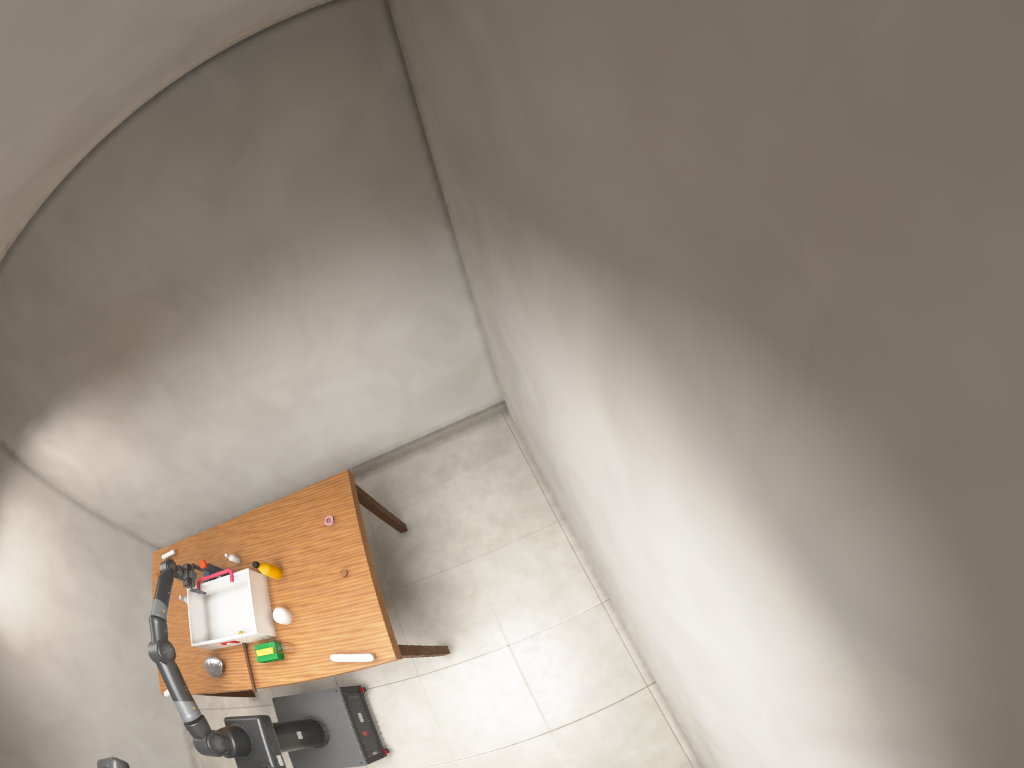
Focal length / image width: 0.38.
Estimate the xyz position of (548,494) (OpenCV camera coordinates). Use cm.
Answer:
(22.0, 66.6, 225.6)

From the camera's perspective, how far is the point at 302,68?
871 millimetres

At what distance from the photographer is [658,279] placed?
394mm

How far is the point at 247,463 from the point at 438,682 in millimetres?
1759

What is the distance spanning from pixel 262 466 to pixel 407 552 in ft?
3.626

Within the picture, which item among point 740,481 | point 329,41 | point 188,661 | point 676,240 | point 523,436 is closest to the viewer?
point 676,240

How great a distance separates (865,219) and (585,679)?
216.0cm

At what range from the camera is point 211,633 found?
1.191 m

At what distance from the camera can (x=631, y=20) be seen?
212 millimetres

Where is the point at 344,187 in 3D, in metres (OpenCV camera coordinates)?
(-0.652, -0.765, 1.272)

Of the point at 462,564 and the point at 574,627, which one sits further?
the point at 462,564

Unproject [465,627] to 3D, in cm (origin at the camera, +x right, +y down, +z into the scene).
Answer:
(-25.7, 134.3, 183.0)

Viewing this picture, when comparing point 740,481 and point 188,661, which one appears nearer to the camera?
point 740,481

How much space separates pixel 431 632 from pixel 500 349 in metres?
1.608

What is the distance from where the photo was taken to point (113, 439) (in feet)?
4.613

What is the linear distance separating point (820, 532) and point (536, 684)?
194.6 cm

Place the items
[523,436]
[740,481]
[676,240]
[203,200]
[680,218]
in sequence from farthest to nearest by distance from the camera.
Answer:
[523,436], [203,200], [740,481], [676,240], [680,218]

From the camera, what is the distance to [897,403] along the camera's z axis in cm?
16.1

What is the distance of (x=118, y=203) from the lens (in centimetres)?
80.4

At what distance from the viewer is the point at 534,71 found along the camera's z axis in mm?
393

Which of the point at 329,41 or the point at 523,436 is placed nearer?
the point at 329,41

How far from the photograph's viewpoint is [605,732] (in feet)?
4.439

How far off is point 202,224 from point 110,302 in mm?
627
